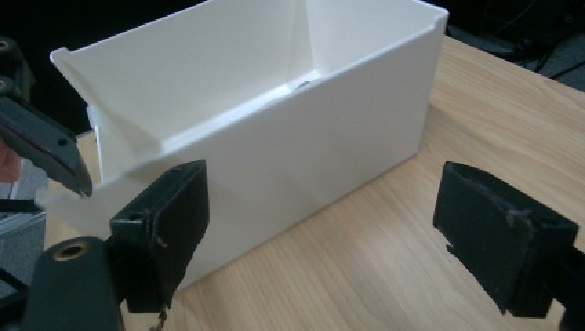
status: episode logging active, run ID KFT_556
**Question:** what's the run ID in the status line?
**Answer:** The run ID is KFT_556.

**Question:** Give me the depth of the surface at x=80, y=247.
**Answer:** around 6.1 cm

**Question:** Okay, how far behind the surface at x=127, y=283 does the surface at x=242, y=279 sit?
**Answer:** around 19.5 cm

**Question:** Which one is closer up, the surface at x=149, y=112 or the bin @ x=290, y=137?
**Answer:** the bin @ x=290, y=137

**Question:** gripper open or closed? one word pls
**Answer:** Open

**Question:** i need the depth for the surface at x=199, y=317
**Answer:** around 24.6 cm

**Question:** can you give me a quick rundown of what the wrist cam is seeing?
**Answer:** A white, open-topped rectangular container sits on a light wood-grain table. Two dark gripper fingers reach in from the lower left and right, with another dark mechanical part at the left edge. The background is mostly dark.

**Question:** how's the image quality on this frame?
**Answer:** A bit soft and dim, but usable.

